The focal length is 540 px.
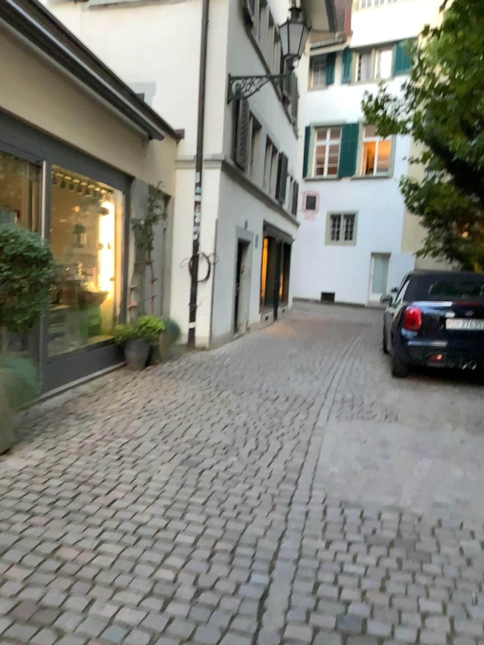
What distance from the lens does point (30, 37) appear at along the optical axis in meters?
4.02

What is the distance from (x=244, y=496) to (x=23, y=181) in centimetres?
311

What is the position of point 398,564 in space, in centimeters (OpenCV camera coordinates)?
(70, 111, 240)

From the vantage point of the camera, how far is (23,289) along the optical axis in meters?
3.51

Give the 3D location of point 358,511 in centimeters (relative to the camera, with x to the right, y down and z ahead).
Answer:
(63, 106, 292)

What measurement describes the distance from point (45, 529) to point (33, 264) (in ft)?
5.53

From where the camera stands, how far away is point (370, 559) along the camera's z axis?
2.44 m

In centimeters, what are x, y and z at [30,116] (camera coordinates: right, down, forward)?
(-168, -159, 428)

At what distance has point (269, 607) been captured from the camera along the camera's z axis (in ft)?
6.78

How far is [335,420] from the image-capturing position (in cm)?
462

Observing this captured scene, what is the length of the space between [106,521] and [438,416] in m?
3.28

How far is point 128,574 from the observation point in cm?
220

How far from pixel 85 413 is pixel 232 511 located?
1.97m

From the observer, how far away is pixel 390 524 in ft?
9.10

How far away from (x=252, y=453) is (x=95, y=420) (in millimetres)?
1304

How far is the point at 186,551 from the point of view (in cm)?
241

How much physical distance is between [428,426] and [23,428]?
3.21 meters

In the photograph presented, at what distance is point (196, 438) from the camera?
3943mm
